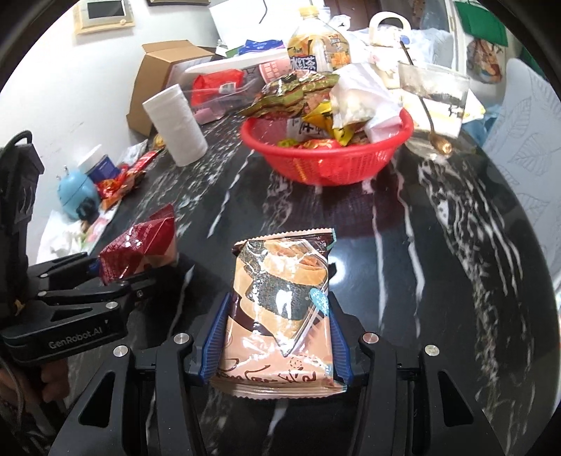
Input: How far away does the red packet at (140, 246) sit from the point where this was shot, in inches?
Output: 4.6 in
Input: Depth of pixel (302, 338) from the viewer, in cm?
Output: 9.2 cm
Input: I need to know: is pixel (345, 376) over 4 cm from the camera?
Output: Yep
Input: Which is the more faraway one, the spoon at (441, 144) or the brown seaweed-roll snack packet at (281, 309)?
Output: The spoon
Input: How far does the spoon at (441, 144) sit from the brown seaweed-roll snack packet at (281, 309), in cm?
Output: 24.1 cm
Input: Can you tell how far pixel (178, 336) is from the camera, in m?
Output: 0.075 m
